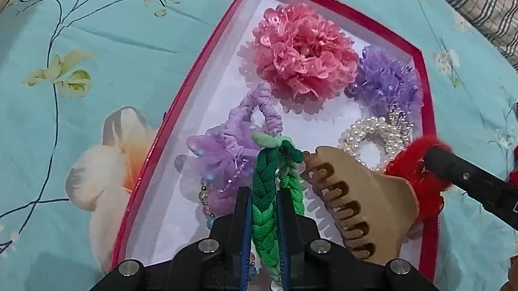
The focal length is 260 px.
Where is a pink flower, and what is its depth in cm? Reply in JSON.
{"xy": [302, 52], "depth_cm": 19.3}
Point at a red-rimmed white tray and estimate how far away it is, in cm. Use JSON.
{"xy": [164, 218], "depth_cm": 14.3}
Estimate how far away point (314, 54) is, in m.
0.20
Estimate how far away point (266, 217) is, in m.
0.11
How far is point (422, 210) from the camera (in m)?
0.16
